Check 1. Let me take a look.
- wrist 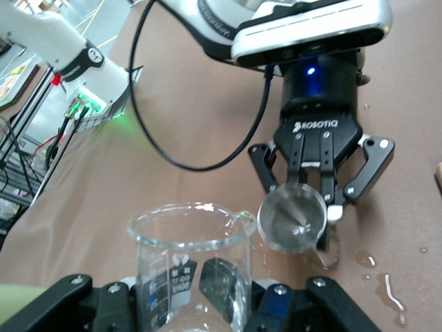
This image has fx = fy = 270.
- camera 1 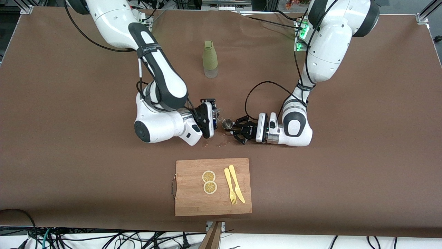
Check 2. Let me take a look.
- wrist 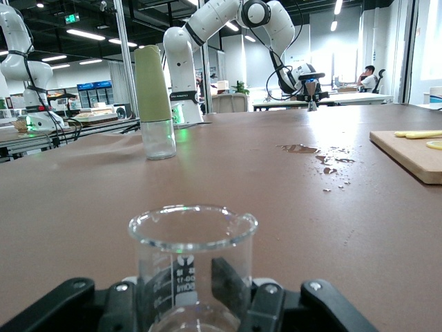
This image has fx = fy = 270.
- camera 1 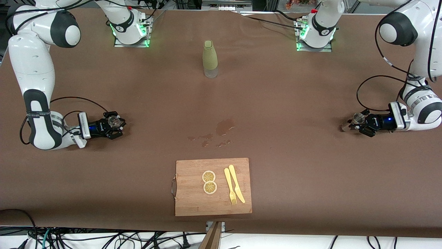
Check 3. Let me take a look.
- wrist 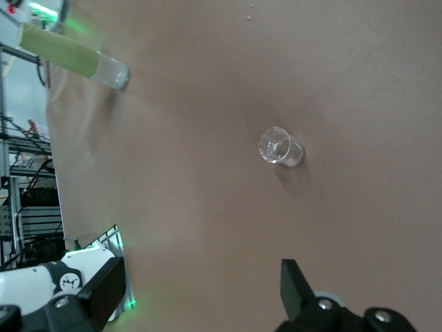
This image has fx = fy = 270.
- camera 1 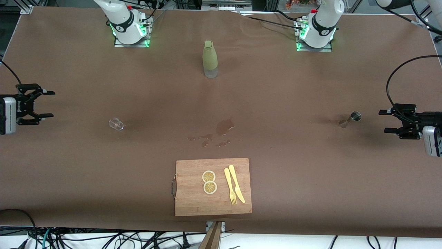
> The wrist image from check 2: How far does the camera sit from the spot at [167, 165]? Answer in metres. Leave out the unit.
0.531
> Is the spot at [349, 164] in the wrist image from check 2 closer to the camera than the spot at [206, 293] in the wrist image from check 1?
no
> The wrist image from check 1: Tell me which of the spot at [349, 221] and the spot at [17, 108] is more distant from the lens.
spot at [17, 108]
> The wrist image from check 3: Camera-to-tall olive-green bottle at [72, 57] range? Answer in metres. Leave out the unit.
0.596
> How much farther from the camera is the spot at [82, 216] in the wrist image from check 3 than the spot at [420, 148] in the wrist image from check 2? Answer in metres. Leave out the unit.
0.326
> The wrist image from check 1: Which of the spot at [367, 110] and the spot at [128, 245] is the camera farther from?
spot at [128, 245]
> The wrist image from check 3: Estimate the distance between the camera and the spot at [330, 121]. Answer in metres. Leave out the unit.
0.388
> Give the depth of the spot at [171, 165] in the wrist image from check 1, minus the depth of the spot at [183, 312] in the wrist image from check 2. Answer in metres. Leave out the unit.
0.402
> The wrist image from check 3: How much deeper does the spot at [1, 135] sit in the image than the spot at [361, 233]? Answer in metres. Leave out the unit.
1.073
